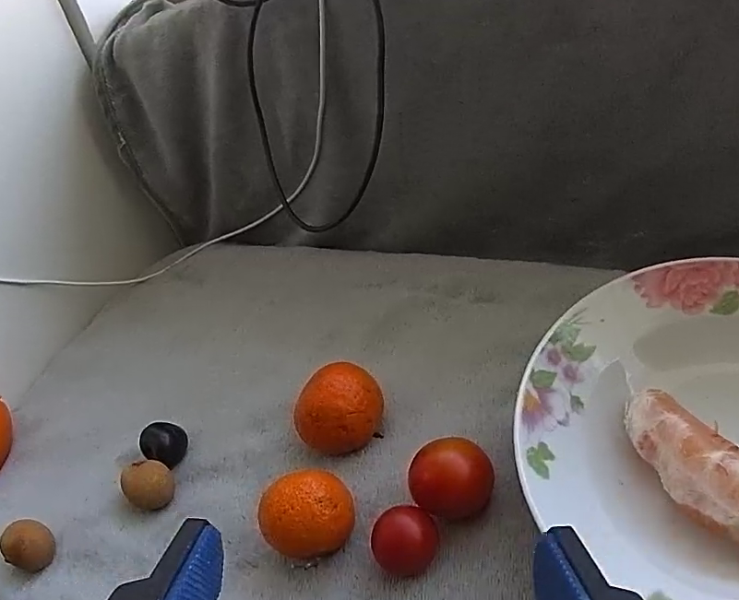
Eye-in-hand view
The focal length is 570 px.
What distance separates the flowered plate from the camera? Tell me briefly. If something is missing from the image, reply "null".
The flowered plate sits about 209 millimeters away.
